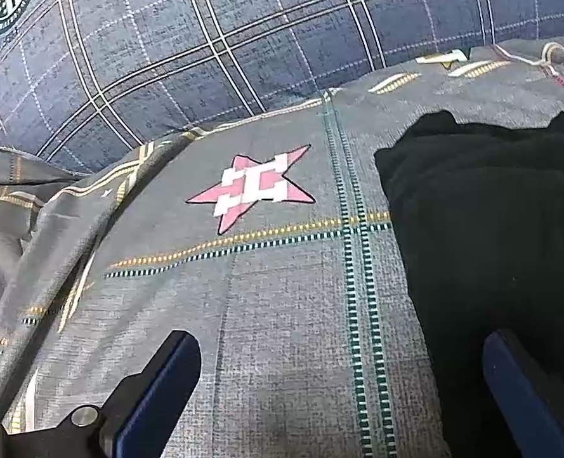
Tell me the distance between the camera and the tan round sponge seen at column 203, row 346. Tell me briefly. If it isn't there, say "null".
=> null
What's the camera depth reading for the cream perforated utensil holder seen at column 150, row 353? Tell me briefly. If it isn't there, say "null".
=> null
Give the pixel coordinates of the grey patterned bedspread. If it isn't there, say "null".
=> column 264, row 317
